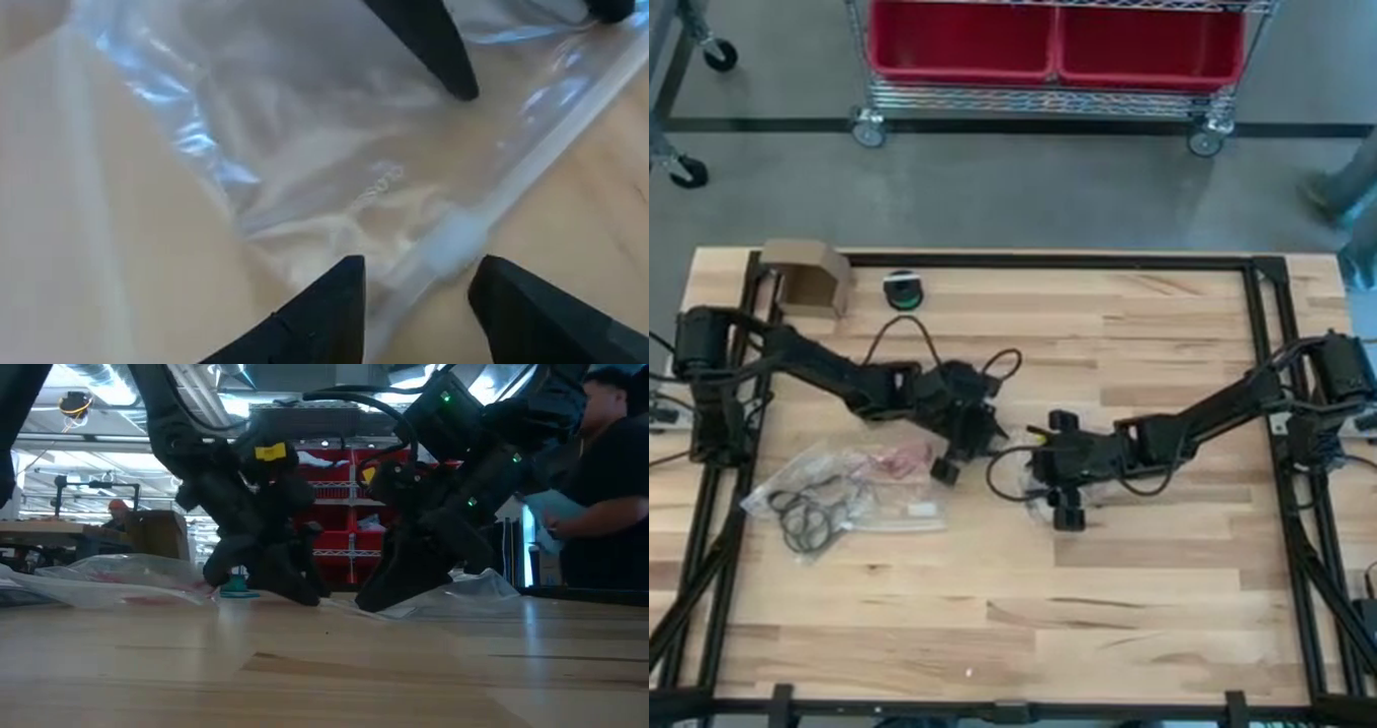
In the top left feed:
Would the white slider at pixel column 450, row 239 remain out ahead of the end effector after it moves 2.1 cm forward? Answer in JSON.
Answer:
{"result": false}
